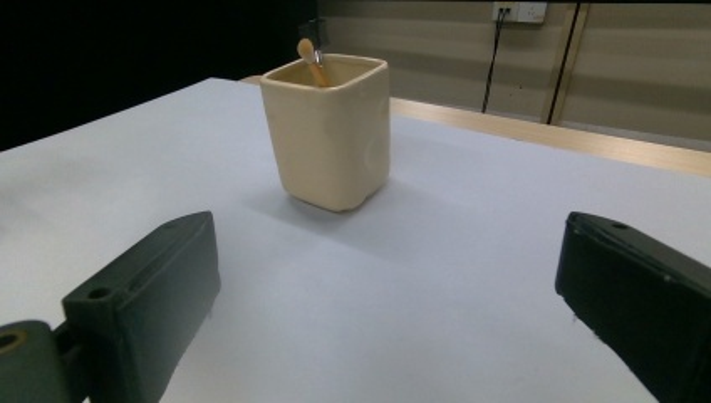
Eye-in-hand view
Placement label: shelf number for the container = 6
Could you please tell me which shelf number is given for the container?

Shelf number 6

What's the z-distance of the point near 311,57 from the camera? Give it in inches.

Around 8.9 inches

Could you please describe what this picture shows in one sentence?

A cream, square-sided container holding a thin item with a light brown, rounded tip stands on a white table, with two dark gripper fingers in the foreground.

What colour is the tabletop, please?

The tabletop is white.

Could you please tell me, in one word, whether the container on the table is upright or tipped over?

Upright

